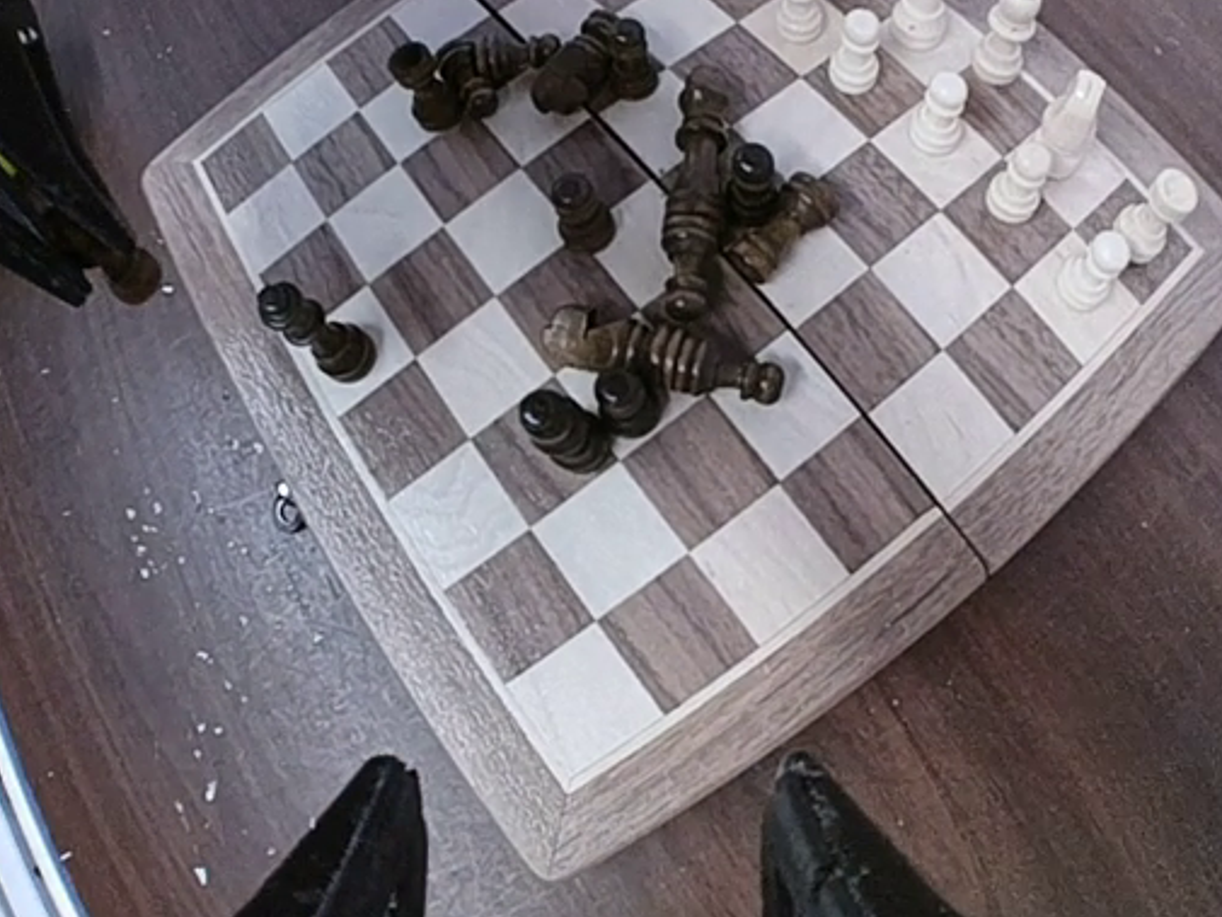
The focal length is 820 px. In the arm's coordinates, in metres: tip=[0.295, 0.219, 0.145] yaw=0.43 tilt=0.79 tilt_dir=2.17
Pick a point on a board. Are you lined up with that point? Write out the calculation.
Board: at (608, 637)
Spot straight below the gripper: (660, 720)
Error right in the picture ≈ -0.013 m
Error up in the picture ≈ 0.022 m
Picture right, in the arm's axes = (cos(yaw), sin(yaw)) = (cos(0.43), sin(0.43)) = (0.909, 0.417)
Picture up, in the arm's axes = (-sin(yaw), cos(yaw)) = (-0.417, 0.909)
Move = error right × picture right + error up × picture up = -0.013 × (0.909, 0.417) + 0.022 × (-0.417, 0.909) = (-0.021, 0.015) m
New position = tip + move = (0.295, 0.219) + (-0.021, 0.015) = (0.274, 0.234) m
Distance to move = √((-0.021)² + 0.015²) = 0.026 m
Lined up (within 0.02 m)? 0.026 ≥ 0.02, so no
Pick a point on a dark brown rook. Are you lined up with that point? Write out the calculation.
Dark brown rook: at (809, 204)
Spot straight below the gripper: (660, 720)
Error right in the picture ≈ 0.048 m
Error up in the picture ≈ 0.130 m
Picture right, in the arm's axes = (cos(yaw), sin(yaw)) = (cos(0.43), sin(0.43)) = (0.909, 0.417)
Picture up, in the arm's axes = (-sin(yaw), cos(yaw)) = (-0.417, 0.909)
Move = error right × picture right + error up × picture up = 0.048 × (0.909, 0.417) + 0.130 × (-0.417, 0.909) = (-0.011, 0.138) m
New position = tip + move = (0.295, 0.219) + (-0.011, 0.138) = (0.284, 0.357) m
Distance to move = √((-0.011)² + 0.138²) = 0.138 m
Lined up (within 0.02 m)? 0.138 ≥ 0.02, so no
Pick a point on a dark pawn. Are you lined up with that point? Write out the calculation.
Dark pawn: at (555, 422)
Spot straight below the gripper: (660, 720)
Error right in the picture ≈ -0.020 m
Error up in the picture ≈ 0.073 m
Picture right, in the arm's axes = (cos(yaw), sin(yaw)) = (cos(0.43), sin(0.43)) = (0.909, 0.417)
Picture up, in the arm's axes = (-sin(yaw), cos(yaw)) = (-0.417, 0.909)
Move = error right × picture right + error up × picture up = -0.020 × (0.909, 0.417) + 0.073 × (-0.417, 0.909) = (-0.049, 0.058) m
New position = tip + move = (0.295, 0.219) + (-0.049, 0.058) = (0.246, 0.277) m
Distance to move = √((-0.049)² + 0.058²) = 0.076 m
Lined up (within 0.02 m)? 0.076 ≥ 0.02, so no
